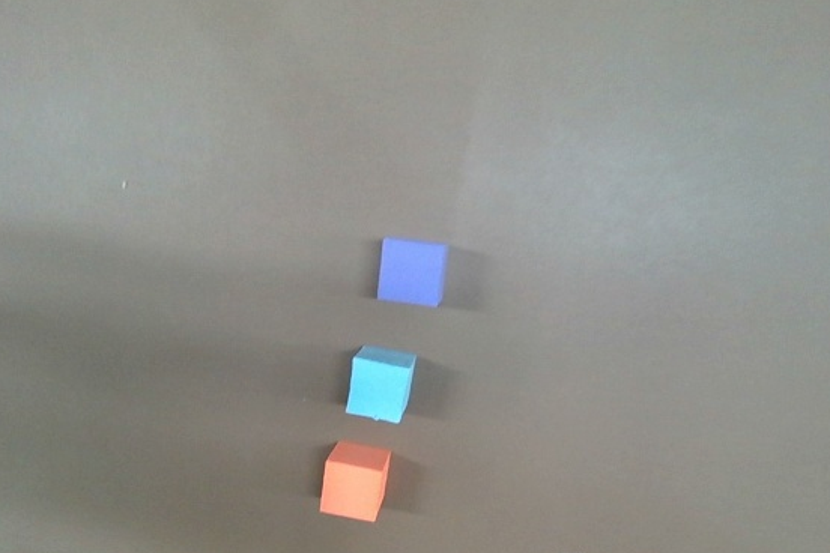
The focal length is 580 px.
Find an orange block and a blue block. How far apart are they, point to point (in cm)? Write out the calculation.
Orange block: at (354, 481), depth ≈ 62.8 cm
Blue block: at (381, 382), depth ≈ 59.3 cm
Difference across the image ≈ 11.3 cm
Depth difference = 62.8 - 59.3 = 3.5 cm
Straight-line distance = √(difference across the image² + depth difference²) = √(11.3² + 3.5²) = 11.8 cm
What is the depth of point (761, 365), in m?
0.604
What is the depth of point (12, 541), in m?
0.769
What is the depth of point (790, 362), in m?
0.601
